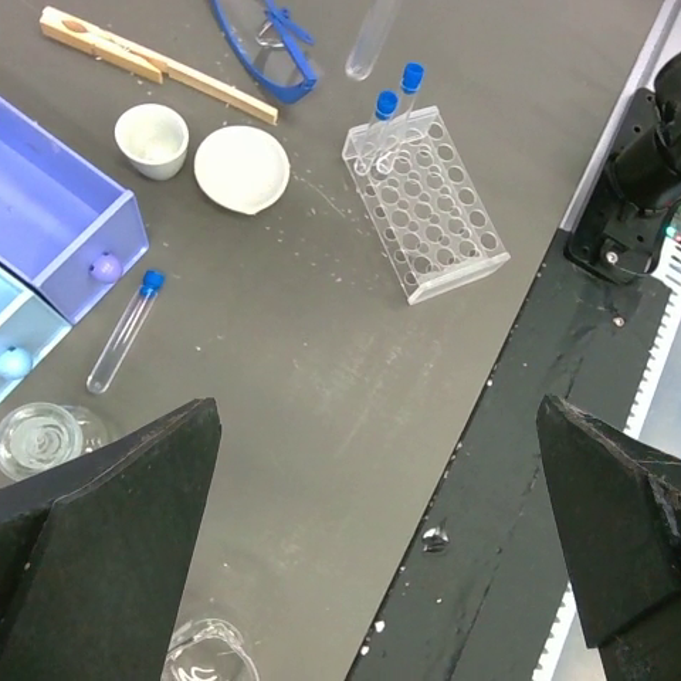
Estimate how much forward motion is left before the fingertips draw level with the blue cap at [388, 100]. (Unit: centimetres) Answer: 26.6
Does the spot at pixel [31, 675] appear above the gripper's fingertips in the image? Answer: no
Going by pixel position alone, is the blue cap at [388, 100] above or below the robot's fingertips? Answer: above
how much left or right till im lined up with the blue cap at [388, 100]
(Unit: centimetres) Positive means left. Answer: -0.7
